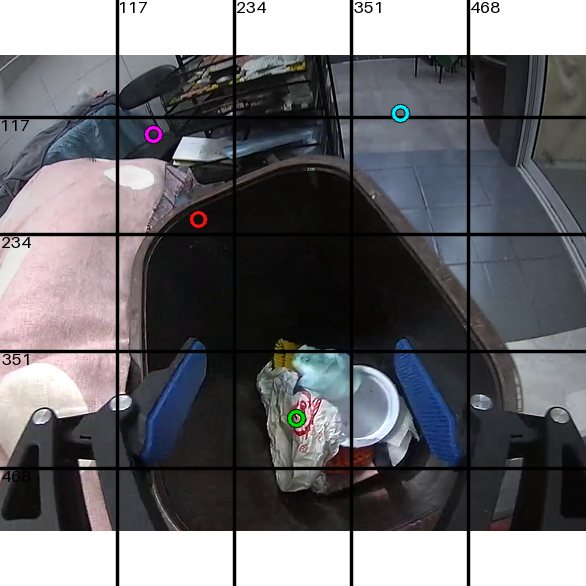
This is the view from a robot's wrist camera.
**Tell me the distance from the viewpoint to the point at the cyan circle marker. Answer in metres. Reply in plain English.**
The point at the cyan circle marker sits 1.858 m from the camera.

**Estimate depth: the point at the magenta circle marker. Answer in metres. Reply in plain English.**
Looking through the camera, the point at the magenta circle marker is about 1.126 m away.

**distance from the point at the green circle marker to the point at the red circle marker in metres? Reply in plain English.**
The point at the green circle marker and the point at the red circle marker are 0.225 m apart.

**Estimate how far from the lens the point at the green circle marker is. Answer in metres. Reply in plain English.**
The distance from the camera to the point at the green circle marker is 0.302 m.

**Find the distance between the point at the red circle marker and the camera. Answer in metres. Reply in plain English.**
The camera's distance to the point at the red circle marker comes out to 0.273 m.

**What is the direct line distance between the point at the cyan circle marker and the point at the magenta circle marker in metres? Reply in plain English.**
The 3D distance between the point at the cyan circle marker and the point at the magenta circle marker comes to 1.731 m.

